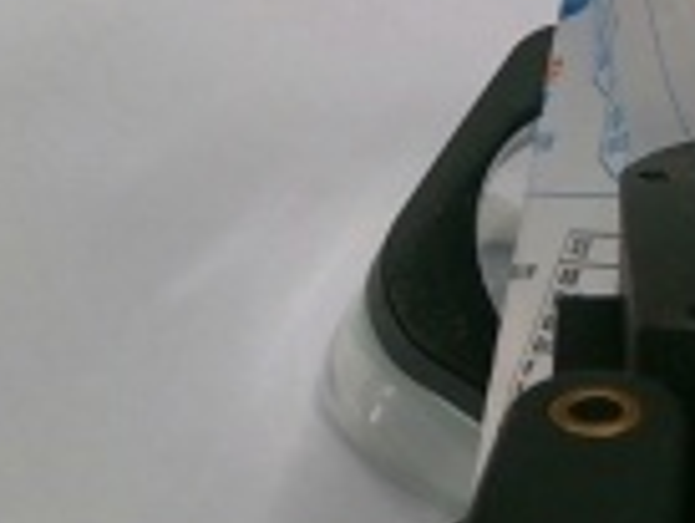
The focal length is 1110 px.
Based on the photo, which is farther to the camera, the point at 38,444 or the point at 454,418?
the point at 38,444

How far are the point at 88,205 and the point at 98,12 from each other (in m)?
0.049

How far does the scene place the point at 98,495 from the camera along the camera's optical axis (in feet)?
0.785

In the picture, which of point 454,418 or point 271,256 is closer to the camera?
point 454,418

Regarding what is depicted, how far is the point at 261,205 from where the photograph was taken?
266 millimetres

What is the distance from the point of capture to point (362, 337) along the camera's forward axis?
211 millimetres

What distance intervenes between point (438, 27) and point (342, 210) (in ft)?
0.194

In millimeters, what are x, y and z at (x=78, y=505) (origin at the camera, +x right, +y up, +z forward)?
(-51, -48, 238)

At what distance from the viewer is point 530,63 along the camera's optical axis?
194mm

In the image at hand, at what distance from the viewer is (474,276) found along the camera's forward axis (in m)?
0.178

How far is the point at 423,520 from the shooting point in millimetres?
245

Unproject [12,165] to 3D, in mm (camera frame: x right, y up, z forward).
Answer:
(-70, 21, 261)

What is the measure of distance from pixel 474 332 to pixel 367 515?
0.273ft

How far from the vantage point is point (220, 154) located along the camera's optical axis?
0.269 m

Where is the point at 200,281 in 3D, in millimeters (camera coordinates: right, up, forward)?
(-31, -4, 258)

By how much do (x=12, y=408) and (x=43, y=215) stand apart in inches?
1.66

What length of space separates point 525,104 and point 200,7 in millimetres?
117

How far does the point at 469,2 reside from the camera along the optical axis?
0.966 feet

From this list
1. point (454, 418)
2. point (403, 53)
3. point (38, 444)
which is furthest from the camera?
point (403, 53)

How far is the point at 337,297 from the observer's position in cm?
26.0

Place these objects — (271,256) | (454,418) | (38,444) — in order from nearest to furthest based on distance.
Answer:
(454,418) < (38,444) < (271,256)

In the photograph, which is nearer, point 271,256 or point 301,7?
point 271,256

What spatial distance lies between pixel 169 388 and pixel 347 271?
46 mm
